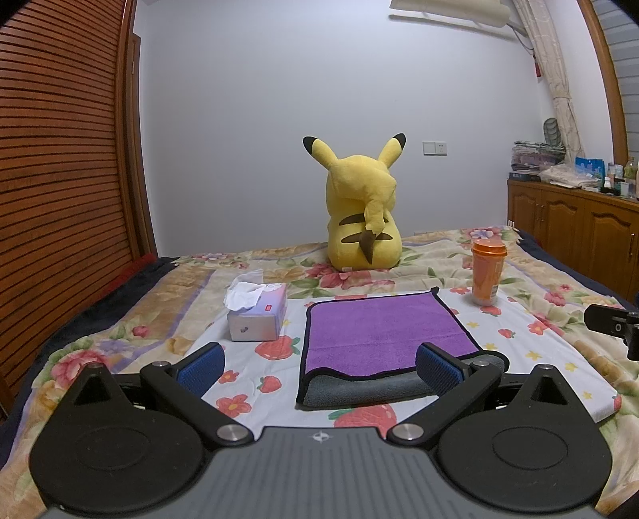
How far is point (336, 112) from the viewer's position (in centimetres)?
166.5

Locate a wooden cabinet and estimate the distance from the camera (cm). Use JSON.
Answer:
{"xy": [575, 236], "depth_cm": 118.1}

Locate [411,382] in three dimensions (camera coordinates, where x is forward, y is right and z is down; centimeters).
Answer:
(37.1, 11.9, 14.3)

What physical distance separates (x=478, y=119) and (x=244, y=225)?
178.8 centimetres

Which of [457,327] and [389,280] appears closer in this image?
[457,327]

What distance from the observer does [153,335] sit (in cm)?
56.5

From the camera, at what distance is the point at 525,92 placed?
153.0cm

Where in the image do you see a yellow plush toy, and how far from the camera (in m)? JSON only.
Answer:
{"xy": [361, 211], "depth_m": 0.874}

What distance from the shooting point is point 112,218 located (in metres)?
0.77

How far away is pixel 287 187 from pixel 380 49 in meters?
1.15

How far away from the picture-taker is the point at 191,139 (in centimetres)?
168.0

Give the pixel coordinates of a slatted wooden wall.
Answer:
(60, 179)

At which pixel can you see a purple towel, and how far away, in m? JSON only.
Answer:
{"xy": [380, 325], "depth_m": 0.551}

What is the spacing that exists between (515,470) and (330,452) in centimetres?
3.9

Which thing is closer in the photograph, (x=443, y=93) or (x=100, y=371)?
(x=100, y=371)

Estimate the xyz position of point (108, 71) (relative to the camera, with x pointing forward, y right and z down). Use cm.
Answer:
(61.4, -72.5, -69.1)

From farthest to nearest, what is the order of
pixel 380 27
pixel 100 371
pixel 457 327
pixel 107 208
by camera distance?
pixel 380 27 → pixel 107 208 → pixel 457 327 → pixel 100 371

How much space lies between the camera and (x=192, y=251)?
1.94 meters

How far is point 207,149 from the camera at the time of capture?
170.9 centimetres

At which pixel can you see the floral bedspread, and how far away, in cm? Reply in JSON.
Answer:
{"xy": [159, 303], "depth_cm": 69.7}

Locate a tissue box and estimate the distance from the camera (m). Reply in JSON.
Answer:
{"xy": [257, 313], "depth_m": 0.516}

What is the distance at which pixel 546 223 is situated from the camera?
4.701 ft

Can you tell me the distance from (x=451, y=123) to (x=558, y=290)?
59.06 inches
